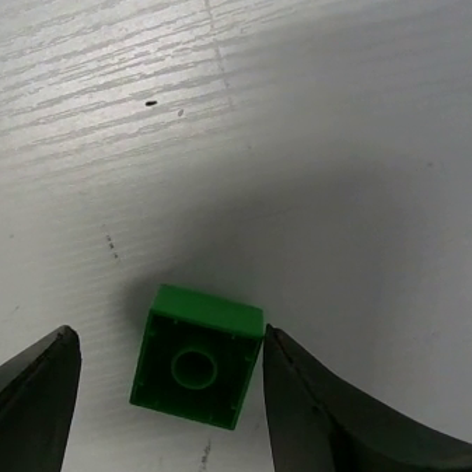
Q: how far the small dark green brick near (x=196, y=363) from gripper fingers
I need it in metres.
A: 0.013 metres.
